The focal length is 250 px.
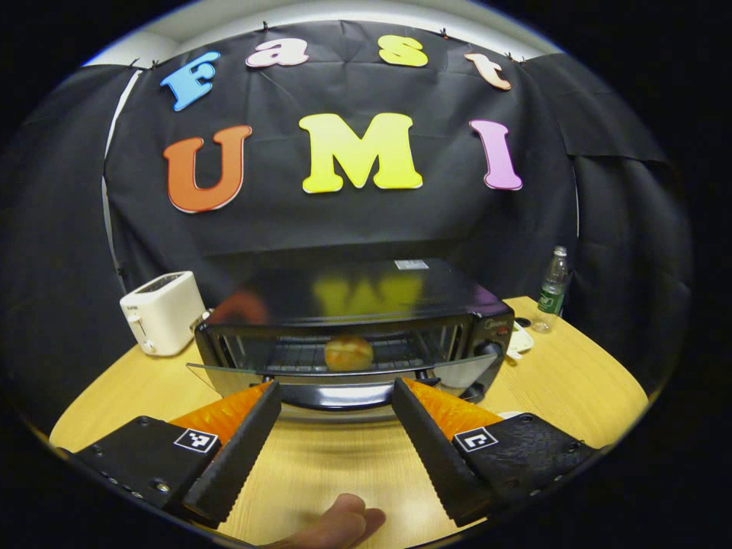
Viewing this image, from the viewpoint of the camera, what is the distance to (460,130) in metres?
0.588

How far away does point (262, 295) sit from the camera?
0.273 metres

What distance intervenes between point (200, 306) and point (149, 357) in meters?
0.207

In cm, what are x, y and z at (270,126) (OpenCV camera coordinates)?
(-24.3, -46.0, 50.6)

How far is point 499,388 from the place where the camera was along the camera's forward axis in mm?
307

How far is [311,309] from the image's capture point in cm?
23.2

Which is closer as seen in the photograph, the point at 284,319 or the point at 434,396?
the point at 434,396

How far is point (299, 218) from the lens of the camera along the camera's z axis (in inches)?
23.59

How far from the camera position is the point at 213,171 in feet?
1.698

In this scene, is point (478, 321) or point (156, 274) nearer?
point (478, 321)

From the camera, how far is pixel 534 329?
1.446 feet

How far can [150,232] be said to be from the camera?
52.8cm

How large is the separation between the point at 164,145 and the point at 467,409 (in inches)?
36.13

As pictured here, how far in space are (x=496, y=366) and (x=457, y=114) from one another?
0.799 metres

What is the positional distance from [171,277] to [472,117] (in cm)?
101.9

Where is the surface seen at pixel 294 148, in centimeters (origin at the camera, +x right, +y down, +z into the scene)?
(-17.6, -37.7, 53.9)

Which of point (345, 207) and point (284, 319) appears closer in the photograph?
point (284, 319)
